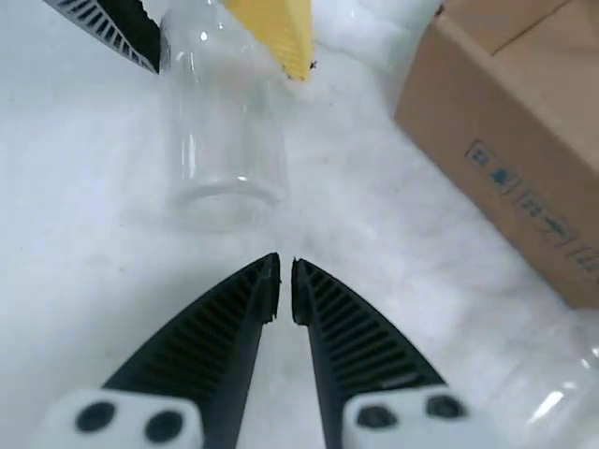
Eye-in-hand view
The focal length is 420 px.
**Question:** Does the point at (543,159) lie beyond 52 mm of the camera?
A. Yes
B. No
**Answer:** A.

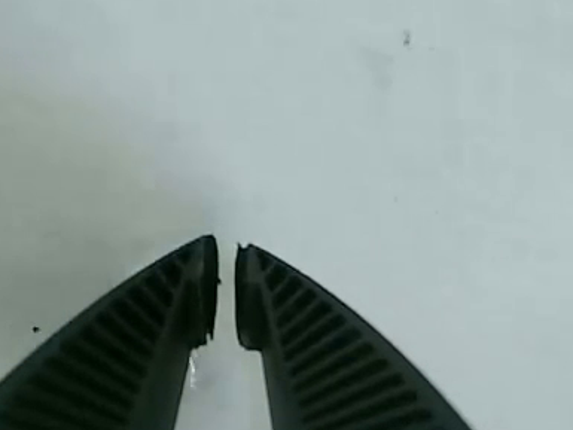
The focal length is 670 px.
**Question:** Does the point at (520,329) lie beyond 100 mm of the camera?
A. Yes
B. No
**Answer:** A.

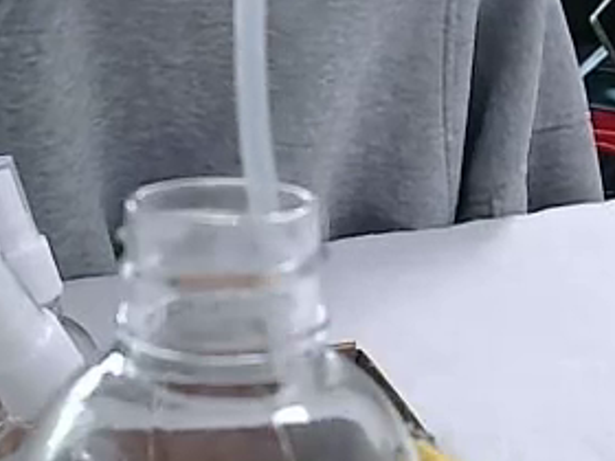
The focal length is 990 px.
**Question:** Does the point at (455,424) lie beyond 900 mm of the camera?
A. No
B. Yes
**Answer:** A.

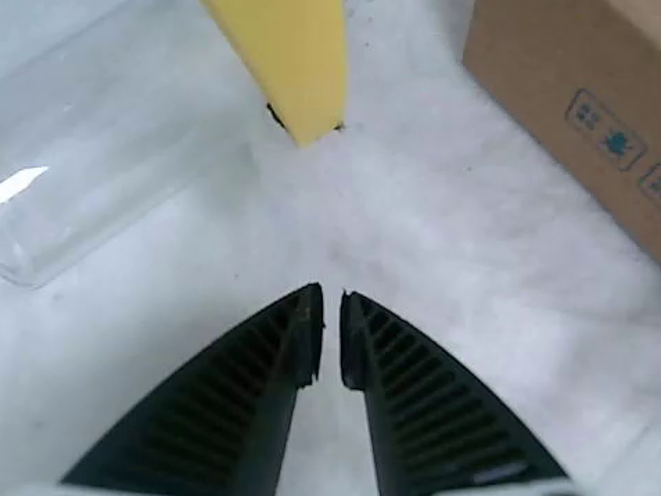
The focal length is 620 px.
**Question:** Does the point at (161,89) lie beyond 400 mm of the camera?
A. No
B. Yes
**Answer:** A.

